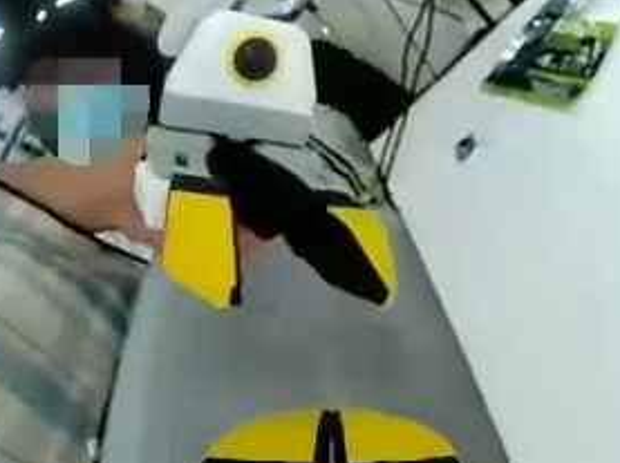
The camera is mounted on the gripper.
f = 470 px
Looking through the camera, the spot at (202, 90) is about 235 mm away.
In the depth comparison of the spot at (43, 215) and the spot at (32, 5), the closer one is the spot at (43, 215).
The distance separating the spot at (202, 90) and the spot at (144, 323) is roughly 139 mm.
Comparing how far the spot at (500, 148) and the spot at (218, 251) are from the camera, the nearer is the spot at (218, 251).
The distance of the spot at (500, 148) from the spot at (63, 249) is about 325 mm.
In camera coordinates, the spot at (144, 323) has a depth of 268 mm.
